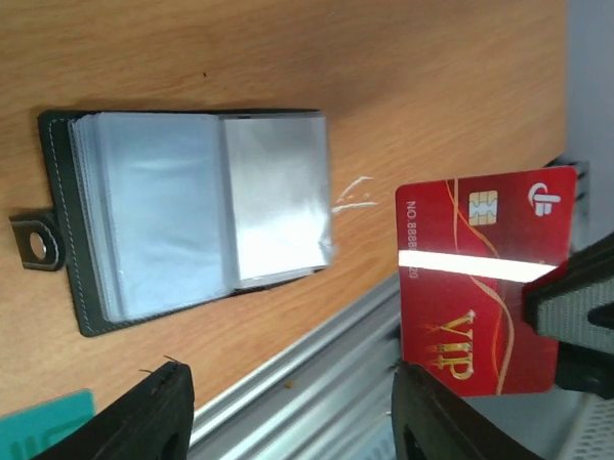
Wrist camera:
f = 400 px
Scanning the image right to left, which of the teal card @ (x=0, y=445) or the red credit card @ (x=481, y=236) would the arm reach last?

The teal card.

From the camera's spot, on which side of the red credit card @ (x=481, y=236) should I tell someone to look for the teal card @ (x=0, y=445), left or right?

Left.

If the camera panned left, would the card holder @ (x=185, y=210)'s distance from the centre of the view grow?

No.

